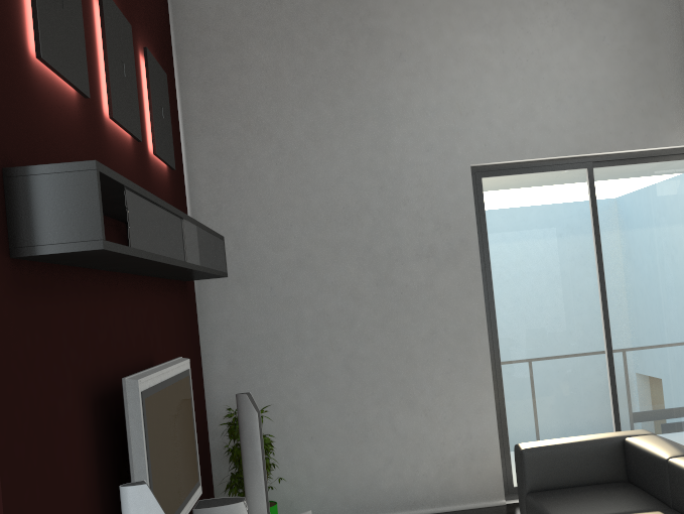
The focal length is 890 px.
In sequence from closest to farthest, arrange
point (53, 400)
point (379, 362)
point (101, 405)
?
1. point (53, 400)
2. point (101, 405)
3. point (379, 362)

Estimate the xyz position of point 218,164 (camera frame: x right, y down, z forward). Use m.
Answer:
(-0.96, -0.72, 7.07)

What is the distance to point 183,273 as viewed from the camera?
5.36 meters

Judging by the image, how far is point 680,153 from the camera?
284 inches

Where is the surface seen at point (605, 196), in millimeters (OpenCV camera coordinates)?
(2166, -501, 7225)

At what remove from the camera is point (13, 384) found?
294 centimetres

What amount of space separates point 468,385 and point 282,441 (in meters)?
1.52

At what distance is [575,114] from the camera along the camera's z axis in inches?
281

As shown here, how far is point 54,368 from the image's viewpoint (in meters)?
3.38

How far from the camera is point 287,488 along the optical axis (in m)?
6.95

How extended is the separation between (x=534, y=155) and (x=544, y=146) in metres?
0.11

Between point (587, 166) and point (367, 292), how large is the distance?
6.83 ft

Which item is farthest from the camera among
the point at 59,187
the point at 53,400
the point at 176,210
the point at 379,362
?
the point at 379,362

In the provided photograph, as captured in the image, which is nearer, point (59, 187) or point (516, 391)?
point (59, 187)

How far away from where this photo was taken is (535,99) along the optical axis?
7124 mm

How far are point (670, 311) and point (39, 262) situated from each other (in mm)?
5426

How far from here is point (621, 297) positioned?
7.19 meters

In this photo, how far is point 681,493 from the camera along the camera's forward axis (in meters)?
4.73

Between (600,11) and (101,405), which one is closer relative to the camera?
(101,405)

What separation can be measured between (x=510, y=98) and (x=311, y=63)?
1.61 m

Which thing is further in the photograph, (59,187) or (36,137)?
(36,137)

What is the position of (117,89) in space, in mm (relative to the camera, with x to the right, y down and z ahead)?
(-1153, -863, 4694)

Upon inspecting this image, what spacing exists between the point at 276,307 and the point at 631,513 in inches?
126
